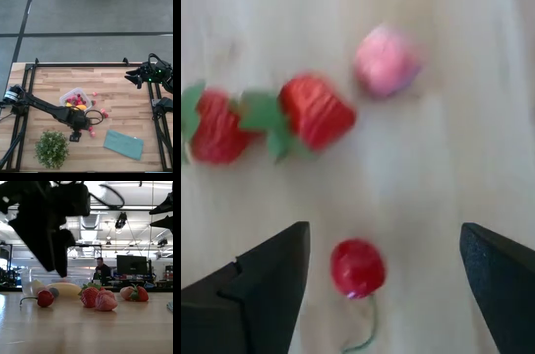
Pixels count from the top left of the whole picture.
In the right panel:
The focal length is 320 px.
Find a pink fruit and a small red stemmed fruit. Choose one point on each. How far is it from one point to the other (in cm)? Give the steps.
Pink fruit: at (386, 60), depth ≈ 13.9 cm
Small red stemmed fruit: at (357, 267), depth ≈ 14.4 cm
Gap in the image plane ≈ 9.3 cm
Depth gap = 14.4 - 13.9 = 0.5 cm
Straight-line distance = √(gap in the image plane² + depth gap²) = √(9.3² + 0.5²) = 9.3 cm
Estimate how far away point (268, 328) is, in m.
0.070
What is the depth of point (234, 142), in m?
0.131
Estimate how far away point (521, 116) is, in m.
0.165
